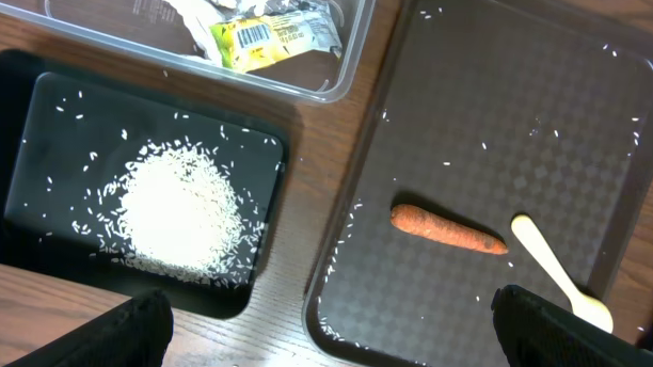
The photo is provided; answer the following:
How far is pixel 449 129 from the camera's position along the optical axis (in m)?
0.352

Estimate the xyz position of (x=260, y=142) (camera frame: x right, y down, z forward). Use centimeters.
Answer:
(-6.5, -4.1, 34.7)

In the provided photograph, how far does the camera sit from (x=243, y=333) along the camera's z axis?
0.363 m

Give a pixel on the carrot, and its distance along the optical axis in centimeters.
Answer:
[447, 230], 34.0 centimeters

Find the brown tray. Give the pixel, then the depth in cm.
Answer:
[498, 118], 35.3 cm

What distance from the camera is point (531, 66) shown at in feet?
1.151

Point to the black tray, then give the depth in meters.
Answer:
(266, 150), 0.348 meters

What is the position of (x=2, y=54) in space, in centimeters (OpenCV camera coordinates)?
(-27.8, -11.0, 29.7)

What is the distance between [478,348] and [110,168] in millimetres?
425

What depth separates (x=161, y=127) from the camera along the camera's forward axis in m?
0.343

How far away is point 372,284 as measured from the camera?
1.183ft

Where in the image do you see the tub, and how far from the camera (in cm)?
(349, 54), 34.4 cm

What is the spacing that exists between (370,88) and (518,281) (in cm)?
25.7

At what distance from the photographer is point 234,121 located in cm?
34.5

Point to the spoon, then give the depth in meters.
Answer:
(557, 272), 0.356 meters

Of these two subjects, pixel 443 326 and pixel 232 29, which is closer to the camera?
pixel 232 29

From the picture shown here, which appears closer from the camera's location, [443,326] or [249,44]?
[249,44]

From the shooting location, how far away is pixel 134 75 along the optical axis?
341 mm

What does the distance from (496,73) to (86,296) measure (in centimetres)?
47.8

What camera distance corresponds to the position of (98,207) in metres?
0.346

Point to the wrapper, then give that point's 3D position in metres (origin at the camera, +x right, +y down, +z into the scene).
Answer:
[275,38], at (-0.043, -0.122, 0.291)

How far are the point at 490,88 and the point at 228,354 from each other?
0.388 metres
